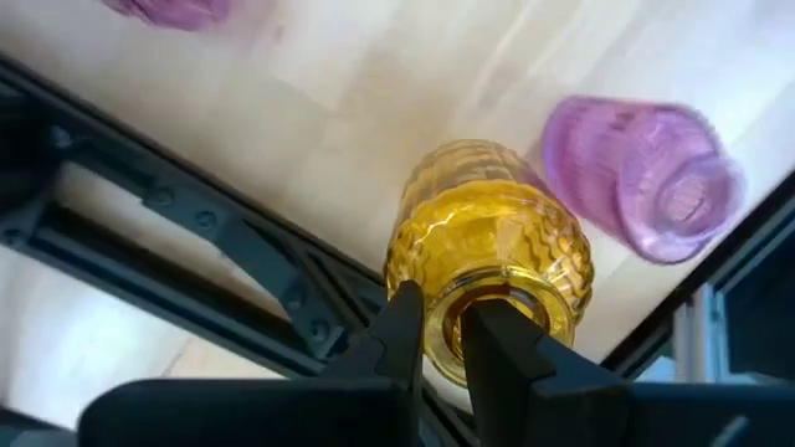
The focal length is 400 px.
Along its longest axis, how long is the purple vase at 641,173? 3.5 inches
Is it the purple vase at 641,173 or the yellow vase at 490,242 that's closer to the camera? the yellow vase
